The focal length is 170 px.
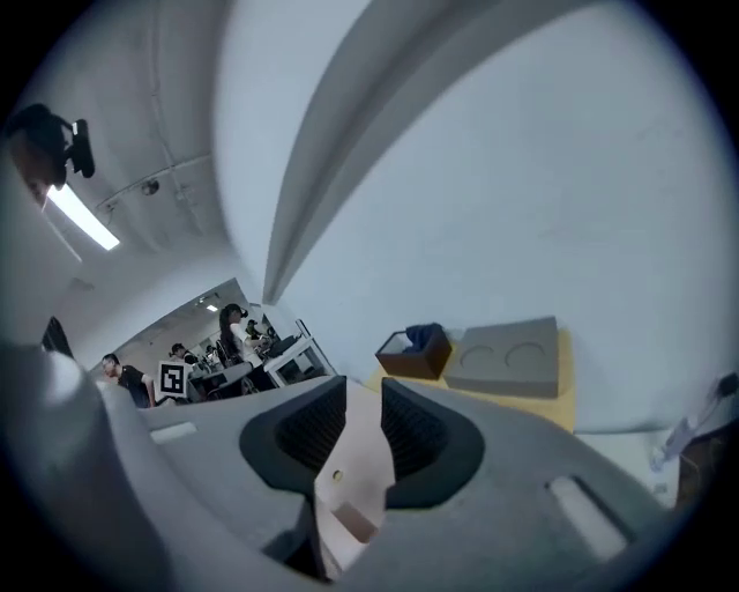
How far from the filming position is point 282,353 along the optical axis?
1.820 m

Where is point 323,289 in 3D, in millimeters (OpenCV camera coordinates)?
(-262, -23, 1054)

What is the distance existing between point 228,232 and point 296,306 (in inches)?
76.95

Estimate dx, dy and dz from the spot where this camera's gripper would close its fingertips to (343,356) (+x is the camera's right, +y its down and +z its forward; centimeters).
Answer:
(-19.4, 50.1, 136.1)

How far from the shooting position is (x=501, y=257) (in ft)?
1.084

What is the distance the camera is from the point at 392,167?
15.72 inches

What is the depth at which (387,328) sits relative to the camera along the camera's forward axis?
78.3 centimetres

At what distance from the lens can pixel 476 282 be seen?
15.78 inches

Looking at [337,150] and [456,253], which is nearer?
[456,253]

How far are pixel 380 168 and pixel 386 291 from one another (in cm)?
42.1

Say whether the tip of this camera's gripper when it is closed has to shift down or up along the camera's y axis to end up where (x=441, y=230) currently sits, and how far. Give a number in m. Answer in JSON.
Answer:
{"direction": "up", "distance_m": 0.211}

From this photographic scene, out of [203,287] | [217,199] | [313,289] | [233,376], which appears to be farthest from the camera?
[203,287]

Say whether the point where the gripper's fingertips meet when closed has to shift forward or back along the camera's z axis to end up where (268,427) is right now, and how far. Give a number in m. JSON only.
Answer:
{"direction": "back", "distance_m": 0.055}

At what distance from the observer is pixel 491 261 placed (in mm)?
353

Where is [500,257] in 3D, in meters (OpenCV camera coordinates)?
(0.303, -0.082, 0.333)

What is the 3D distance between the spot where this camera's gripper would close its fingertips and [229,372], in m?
0.317

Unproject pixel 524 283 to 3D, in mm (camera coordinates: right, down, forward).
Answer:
(358, -22, 314)

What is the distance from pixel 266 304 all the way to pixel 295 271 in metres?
2.035

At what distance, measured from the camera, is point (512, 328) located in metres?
0.351

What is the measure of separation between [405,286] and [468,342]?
0.872 ft

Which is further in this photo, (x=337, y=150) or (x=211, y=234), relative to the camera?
(x=211, y=234)

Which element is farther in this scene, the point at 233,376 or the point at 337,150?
the point at 337,150

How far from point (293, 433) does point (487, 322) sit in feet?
1.680

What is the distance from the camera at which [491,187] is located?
279 mm

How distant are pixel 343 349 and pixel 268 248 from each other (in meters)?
0.926

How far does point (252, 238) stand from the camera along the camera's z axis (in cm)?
114.5

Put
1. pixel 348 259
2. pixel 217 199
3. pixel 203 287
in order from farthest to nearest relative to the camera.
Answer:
pixel 203 287 > pixel 217 199 > pixel 348 259
